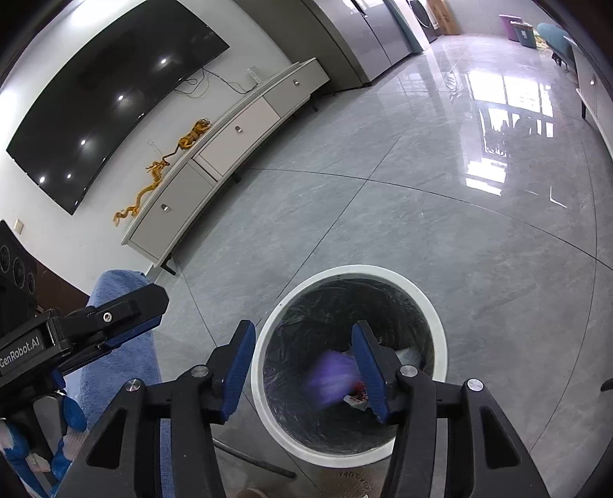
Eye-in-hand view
Estimate how far the surface at x=375, y=225 lies from the surface at x=195, y=290 in the physical scene.
[1] 165.3 in
[2] 75.8 in
[3] 15.9 in
[4] 34.8 in
Answer: [4] 34.8 in
Which sits in front relative to the camera, the surface at x=147, y=236 or the surface at x=375, y=225?
[1] the surface at x=147, y=236
[2] the surface at x=375, y=225
Answer: [2] the surface at x=375, y=225
What distance separates the surface at x=436, y=149 from the surface at x=430, y=279?
[1] 60.4 in
[2] 20.8 in
[3] 35.5 in
[4] 103.0 in
Answer: [2] 20.8 in
